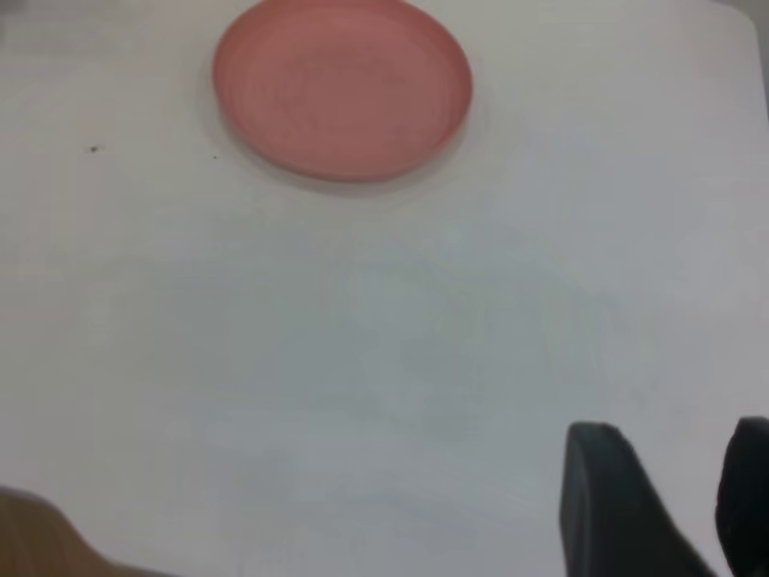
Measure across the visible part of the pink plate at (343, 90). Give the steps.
Physical size ~ 20.4 cm
Edge pixels: (214, 90), (472, 90)
Apparent size = 472 - 214 = 258 px
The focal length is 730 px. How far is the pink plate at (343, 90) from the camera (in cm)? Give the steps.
Depth = focal length * physical size / apparent size = 730 * 20.4 / 258 = 57.7 cm
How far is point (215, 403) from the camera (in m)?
0.448
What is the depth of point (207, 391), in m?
0.452
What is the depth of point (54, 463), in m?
0.422
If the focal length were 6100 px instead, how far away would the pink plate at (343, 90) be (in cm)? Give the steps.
Depth = focal length * physical size / apparent size = 6100 * 20.4 / 258 = 482.3 cm
